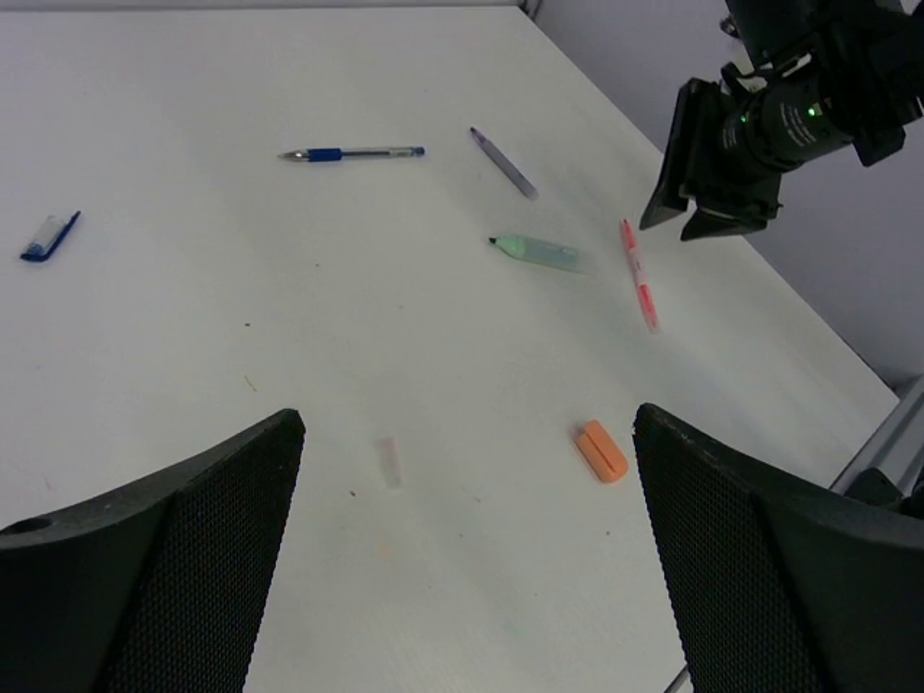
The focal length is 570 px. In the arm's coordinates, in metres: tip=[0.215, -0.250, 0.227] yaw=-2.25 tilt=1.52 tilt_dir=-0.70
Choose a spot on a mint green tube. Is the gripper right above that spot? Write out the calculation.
Mint green tube: at (524, 249)
Where the gripper would land: (334, 601)
Gap right in the image ~ 0.123 m
Gap up in the image ~ 0.300 m
Image right, in the arm's axes = (cos(yaw), sin(yaw)) = (cos(-2.25), sin(-2.25)) = (-0.628, -0.778)
Image up, in the arm's axes = (-sin(yaw), cos(yaw)) = (0.778, -0.628)
Move = gap right * image right + gap up * image up = 0.123 * (-0.628, -0.778) + 0.300 * (0.778, -0.628) = (0.156, -0.284) m
New position = tip + move = (0.215, -0.250) + (0.156, -0.284) = (0.371, -0.534) m
Length of the move = sqrt(0.156**2 + (-0.284)**2) = 0.324 m
Lined up (within 0.02 m)? 0.324 >= 0.02, so no
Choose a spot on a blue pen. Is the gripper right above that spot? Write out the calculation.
Blue pen: at (373, 152)
Where the gripper would land: (334, 601)
Gap right in the image ~ -0.021 m (measured in the arm's xy plane; from this camera angle, the point appears right of the landing spot)
Gap up in the image ~ 0.380 m
Image right, in the arm's axes = (cos(yaw), sin(yaw)) = (cos(-2.25), sin(-2.25)) = (-0.628, -0.778)
Image up, in the arm's axes = (-sin(yaw), cos(yaw)) = (0.778, -0.628)
Move = gap right * image right + gap up * image up = -0.021 * (-0.628, -0.778) + 0.380 * (0.778, -0.628) = (0.309, -0.222) m
New position = tip + move = (0.215, -0.250) + (0.309, -0.222) = (0.524, -0.472) m
Length of the move = sqrt(0.309**2 + (-0.222)**2) = 0.380 m
Lined up (within 0.02 m)? 0.380 >= 0.02, so no
